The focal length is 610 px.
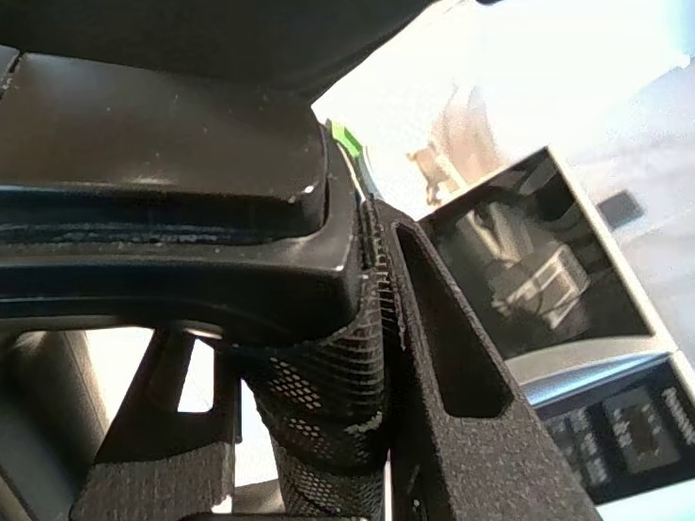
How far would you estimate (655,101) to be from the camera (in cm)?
134.7

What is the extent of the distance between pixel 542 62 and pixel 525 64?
40 mm

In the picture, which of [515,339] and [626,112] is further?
[626,112]

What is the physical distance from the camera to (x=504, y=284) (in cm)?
62.5

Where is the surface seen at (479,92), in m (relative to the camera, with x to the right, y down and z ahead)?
(0.308, -0.402, 1.499)

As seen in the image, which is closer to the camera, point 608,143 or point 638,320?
point 638,320

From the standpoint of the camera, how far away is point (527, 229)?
65.9cm

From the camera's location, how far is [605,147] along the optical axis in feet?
4.396

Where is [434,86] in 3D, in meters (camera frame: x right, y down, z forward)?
(0.204, -0.417, 1.489)

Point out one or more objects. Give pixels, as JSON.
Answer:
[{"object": "mesh-textured handle", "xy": [317, 374]}]

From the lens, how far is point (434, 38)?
142.9 cm

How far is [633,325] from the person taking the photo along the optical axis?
1.601ft

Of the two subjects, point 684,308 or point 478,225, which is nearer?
point 478,225

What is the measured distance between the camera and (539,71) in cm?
147.6

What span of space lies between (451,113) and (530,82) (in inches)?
7.42

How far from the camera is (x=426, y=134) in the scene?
153.3 cm

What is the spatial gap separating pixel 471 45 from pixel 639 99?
373mm

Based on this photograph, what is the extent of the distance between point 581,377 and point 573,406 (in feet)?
0.075
